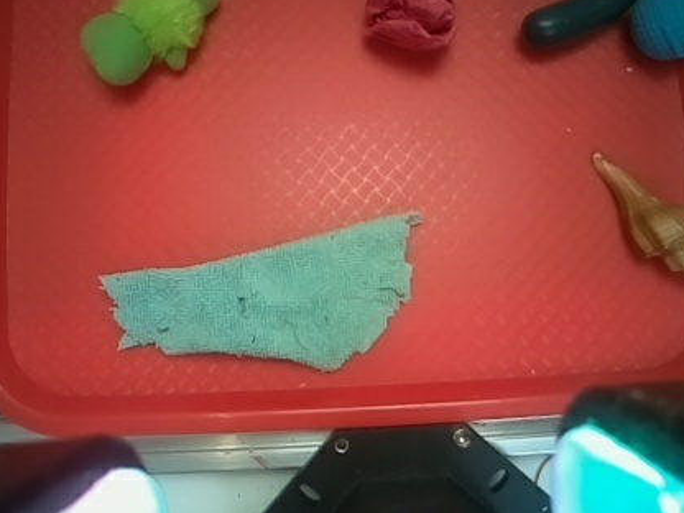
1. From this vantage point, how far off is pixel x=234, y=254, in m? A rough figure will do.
The camera is 0.29 m from pixel x=234, y=254.
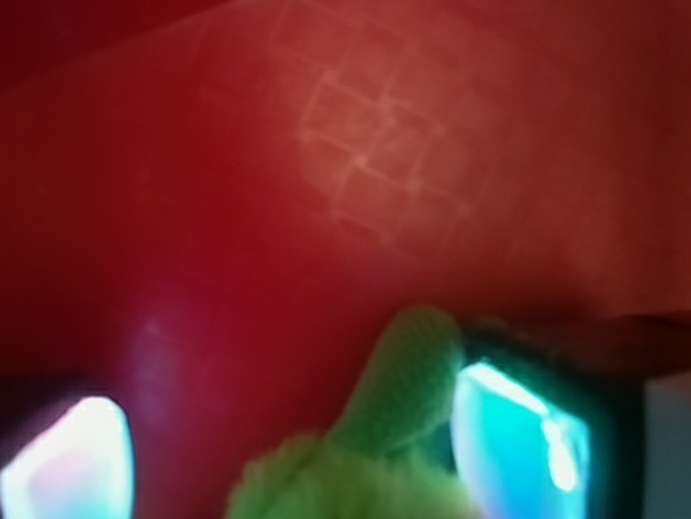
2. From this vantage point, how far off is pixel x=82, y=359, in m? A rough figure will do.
The camera is 0.08 m from pixel x=82, y=359.
